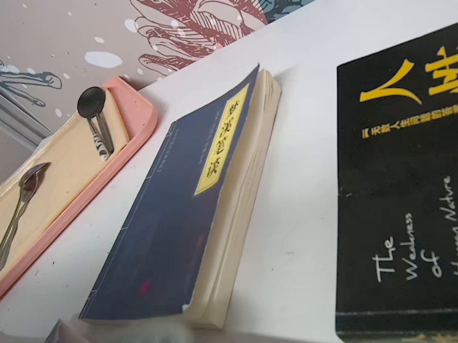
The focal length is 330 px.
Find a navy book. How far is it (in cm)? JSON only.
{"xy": [145, 282], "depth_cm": 19.3}
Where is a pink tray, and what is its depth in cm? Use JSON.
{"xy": [138, 112], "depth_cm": 40.5}
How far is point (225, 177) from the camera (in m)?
0.203
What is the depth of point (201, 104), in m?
0.368
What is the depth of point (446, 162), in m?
0.136
